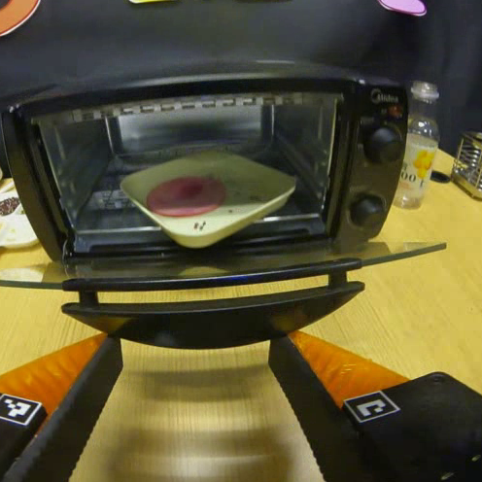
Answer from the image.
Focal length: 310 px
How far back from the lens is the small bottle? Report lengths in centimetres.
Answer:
Its depth is about 28.7cm.
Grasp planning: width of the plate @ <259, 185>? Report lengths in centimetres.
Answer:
I'd estimate 13.4cm.
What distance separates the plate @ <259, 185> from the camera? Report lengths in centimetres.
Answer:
Looks like 28.5cm.
